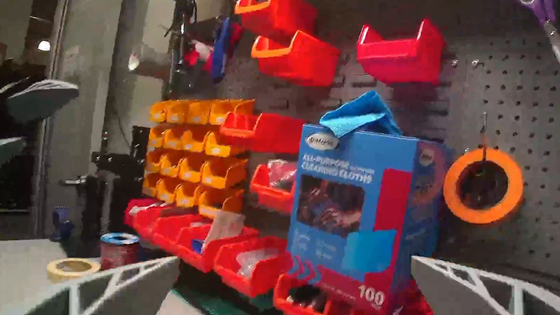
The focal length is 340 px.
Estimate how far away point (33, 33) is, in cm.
281.4
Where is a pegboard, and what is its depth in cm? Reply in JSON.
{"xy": [501, 71], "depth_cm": 53.1}
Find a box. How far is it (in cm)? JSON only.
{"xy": [369, 188], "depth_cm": 45.1}
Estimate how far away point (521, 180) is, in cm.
46.6
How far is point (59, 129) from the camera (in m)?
1.812
